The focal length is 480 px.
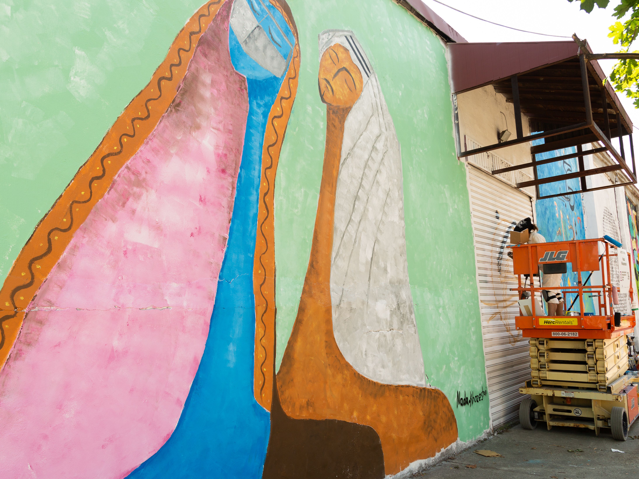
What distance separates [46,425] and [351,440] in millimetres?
2864

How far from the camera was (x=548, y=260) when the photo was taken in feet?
24.9

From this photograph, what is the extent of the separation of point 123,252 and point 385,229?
3251mm

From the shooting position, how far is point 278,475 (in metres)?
3.79

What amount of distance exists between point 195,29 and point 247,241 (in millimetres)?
1677

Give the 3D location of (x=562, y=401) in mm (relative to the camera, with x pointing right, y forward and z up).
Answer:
(3800, 7505, -2533)

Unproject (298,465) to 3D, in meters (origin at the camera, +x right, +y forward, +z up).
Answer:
(-0.18, 3.98, -1.89)

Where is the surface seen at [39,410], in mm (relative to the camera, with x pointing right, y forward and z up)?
(-1461, 2480, -893)

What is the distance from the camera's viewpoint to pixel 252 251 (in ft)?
12.7

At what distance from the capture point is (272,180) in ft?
13.7

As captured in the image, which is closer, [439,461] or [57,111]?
[57,111]

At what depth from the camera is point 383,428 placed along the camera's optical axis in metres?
5.01

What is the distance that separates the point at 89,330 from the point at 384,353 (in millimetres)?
3281

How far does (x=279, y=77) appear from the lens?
4376 millimetres

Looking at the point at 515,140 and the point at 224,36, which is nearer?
the point at 224,36

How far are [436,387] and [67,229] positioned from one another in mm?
4787

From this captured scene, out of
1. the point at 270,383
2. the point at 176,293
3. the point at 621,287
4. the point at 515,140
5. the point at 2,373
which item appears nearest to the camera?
the point at 2,373

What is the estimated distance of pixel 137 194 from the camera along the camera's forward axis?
3088 mm

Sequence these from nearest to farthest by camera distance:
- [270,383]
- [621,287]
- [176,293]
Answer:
[176,293], [270,383], [621,287]

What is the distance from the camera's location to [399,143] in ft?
20.0

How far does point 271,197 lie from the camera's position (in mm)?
4126

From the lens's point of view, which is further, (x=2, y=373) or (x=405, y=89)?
(x=405, y=89)

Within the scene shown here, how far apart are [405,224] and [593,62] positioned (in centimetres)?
427
